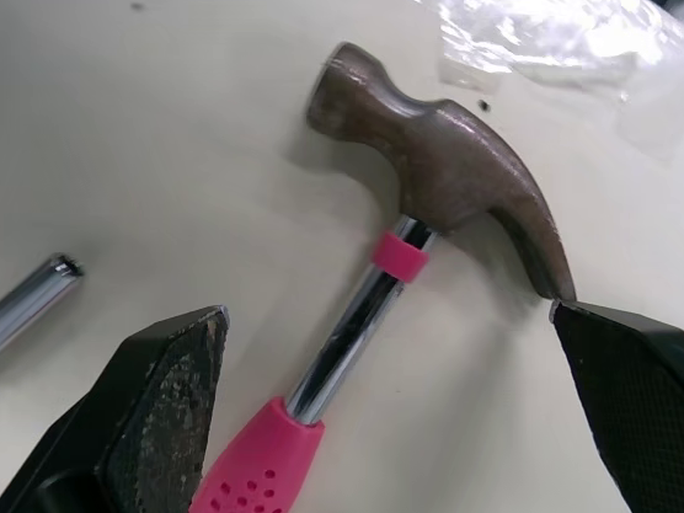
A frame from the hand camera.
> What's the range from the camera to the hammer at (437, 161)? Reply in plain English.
I'd say 4.0 in.
